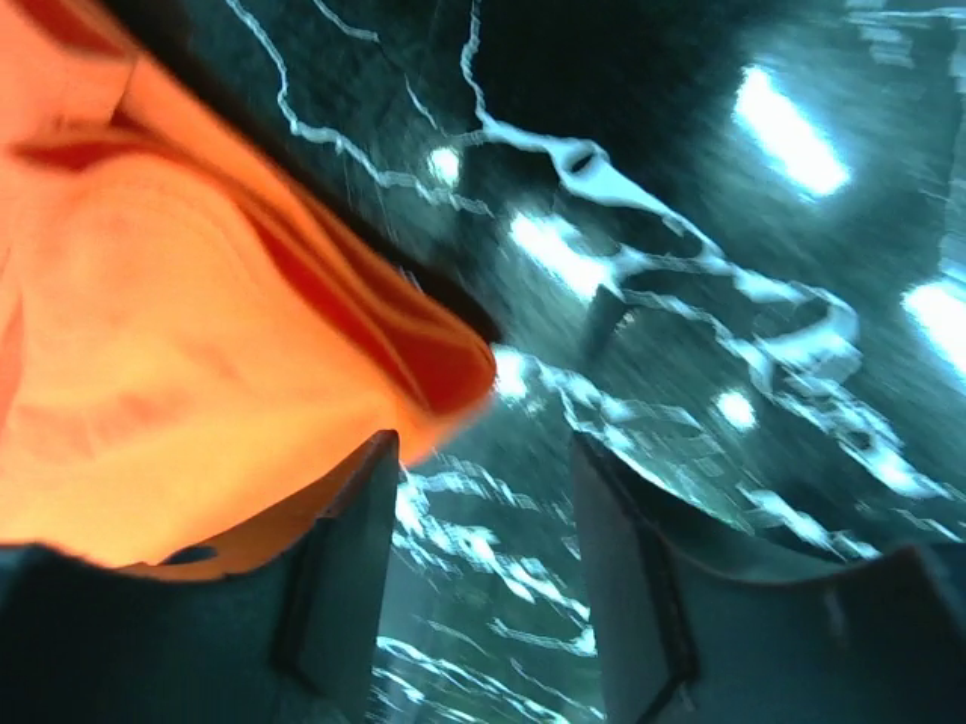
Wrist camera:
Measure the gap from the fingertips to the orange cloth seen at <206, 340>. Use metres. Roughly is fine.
0.08
